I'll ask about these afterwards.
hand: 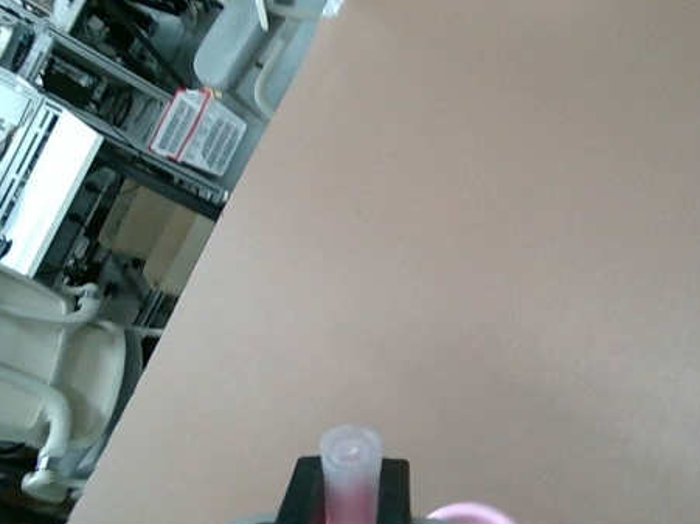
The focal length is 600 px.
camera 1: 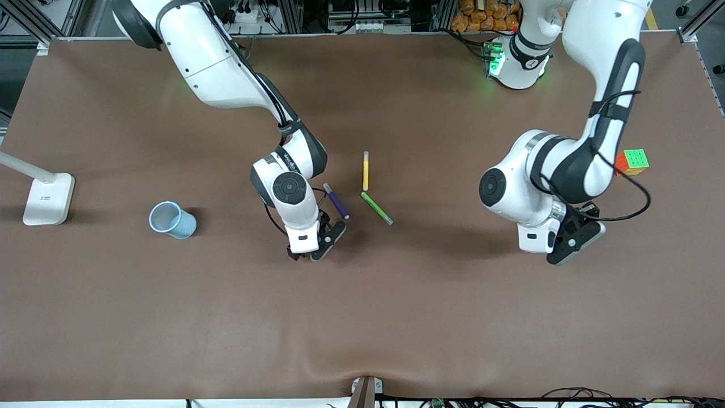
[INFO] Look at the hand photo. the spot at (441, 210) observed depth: 49.4 cm
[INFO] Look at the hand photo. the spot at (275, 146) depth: 77.0 cm
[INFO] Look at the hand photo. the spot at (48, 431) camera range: 163.8 cm
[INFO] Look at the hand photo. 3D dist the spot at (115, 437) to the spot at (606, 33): 73.3 cm
